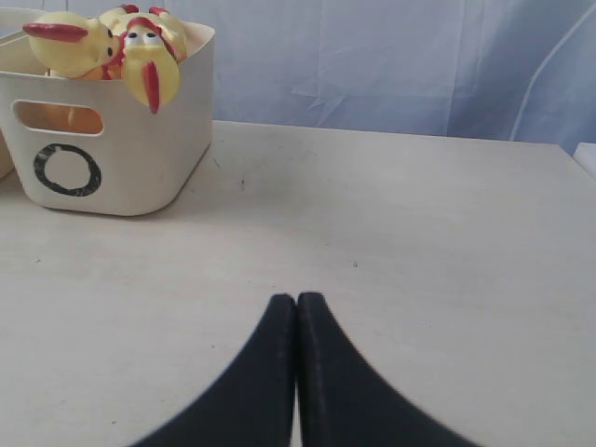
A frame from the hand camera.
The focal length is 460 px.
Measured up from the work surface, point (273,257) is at 0 millimeters.
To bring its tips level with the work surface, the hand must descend 184 millimeters.
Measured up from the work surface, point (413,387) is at 0 millimeters.
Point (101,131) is 101 millimeters above the work surface.
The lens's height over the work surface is 275 millimeters.
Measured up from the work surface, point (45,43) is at 198 millimeters.
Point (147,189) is 34 millimeters above the work surface.
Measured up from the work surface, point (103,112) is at 120 millimeters.
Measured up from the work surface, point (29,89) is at 135 millimeters.
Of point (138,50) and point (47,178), point (138,50) is higher.
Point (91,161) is 68 millimeters above the work surface.
